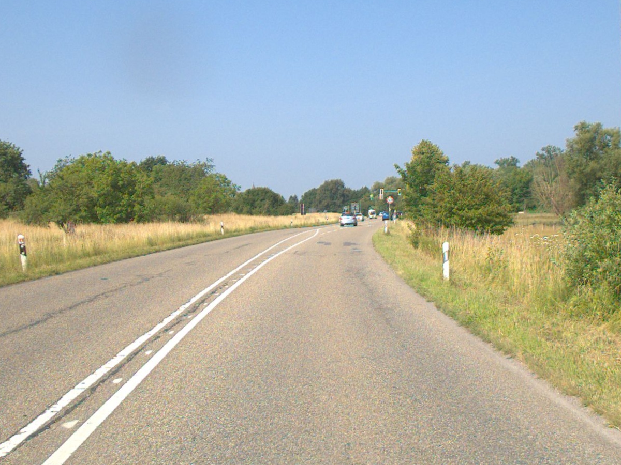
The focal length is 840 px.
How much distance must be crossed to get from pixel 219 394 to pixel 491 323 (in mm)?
5350

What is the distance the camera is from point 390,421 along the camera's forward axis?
6.53m

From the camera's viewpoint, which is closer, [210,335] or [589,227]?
[210,335]

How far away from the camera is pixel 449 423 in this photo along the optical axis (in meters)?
6.47

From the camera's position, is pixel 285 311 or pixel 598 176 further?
pixel 285 311

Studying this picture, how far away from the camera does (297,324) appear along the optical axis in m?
12.3

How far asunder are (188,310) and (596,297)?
6.44 metres

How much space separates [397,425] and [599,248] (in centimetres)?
836

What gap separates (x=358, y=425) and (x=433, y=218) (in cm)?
3049

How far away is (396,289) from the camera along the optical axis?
18.8m

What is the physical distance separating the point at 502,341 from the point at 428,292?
6426 mm

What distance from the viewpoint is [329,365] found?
8.90 m

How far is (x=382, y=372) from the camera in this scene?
8511 millimetres

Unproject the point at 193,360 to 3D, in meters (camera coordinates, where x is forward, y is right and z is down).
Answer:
(9.03, -1.26, 1.32)

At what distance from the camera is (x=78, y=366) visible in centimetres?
855

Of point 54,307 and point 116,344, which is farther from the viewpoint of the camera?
point 54,307

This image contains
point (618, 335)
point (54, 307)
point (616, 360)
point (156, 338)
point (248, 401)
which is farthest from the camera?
point (54, 307)

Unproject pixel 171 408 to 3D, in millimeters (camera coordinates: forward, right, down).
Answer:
(6820, -1134, 1370)

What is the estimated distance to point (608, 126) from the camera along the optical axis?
10.2 metres

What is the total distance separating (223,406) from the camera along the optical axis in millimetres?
6962

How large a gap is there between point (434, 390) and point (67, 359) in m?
3.96

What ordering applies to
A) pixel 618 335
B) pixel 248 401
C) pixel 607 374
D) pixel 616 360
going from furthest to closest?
pixel 618 335, pixel 616 360, pixel 607 374, pixel 248 401

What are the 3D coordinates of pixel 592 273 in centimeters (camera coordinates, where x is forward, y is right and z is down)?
(1381, 463, 64)
